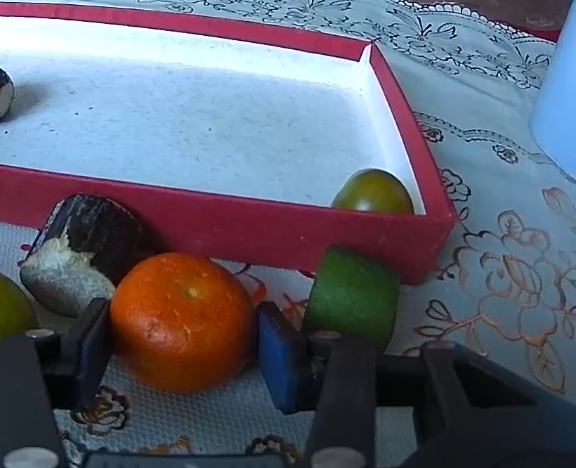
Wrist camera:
**Depth reading at the surface at (380, 11)?**
53.0 cm

**how far away is the surface at (467, 129) from the camera in this shot**
33.2 cm

**The surface at (443, 144) — depth?**
30.8 cm

**How far is the surface at (76, 147) from where the picture was taken?**
23.9 cm

**From the camera's viewpoint, is the surface at (231, 46) closer in than the surface at (411, 50)? Return a boolean.**
true

